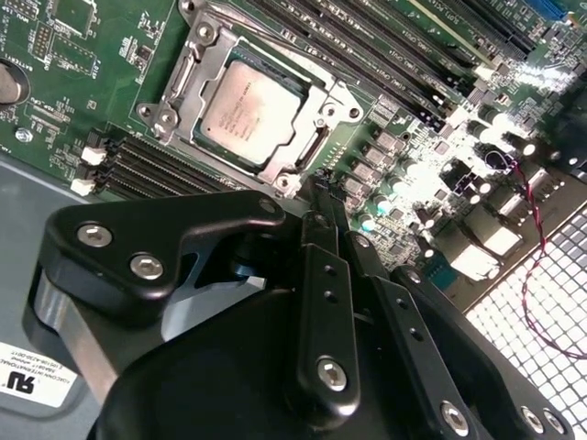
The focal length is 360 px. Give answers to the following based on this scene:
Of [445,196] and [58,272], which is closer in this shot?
[58,272]

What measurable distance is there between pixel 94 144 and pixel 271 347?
156 mm

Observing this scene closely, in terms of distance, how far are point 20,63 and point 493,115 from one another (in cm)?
24.0

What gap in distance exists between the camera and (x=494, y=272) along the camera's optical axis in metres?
0.21

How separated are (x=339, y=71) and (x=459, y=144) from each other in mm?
79

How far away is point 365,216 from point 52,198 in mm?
177

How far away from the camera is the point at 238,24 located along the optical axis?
167mm

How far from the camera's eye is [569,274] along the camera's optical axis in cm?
17.1

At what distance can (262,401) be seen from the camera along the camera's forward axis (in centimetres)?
6.1

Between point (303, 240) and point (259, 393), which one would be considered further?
point (303, 240)

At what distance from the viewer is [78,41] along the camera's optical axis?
17.3 cm

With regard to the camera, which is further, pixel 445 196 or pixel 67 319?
pixel 445 196

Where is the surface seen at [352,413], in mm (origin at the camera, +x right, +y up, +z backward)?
(11, -36, -65)

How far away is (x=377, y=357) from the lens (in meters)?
0.08

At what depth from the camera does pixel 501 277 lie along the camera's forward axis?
20.3cm

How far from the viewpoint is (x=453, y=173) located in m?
0.21

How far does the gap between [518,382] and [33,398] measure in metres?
0.15

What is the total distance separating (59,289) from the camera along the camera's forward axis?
70 mm

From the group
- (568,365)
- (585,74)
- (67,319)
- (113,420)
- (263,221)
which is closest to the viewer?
(113,420)

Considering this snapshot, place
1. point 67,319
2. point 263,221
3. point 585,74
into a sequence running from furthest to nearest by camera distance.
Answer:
point 585,74 > point 263,221 > point 67,319

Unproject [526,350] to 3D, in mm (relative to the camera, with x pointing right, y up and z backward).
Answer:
(112, -64, -172)

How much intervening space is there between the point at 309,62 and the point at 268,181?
6.5 cm

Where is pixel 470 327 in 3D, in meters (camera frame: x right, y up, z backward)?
(0.050, -0.031, -0.101)
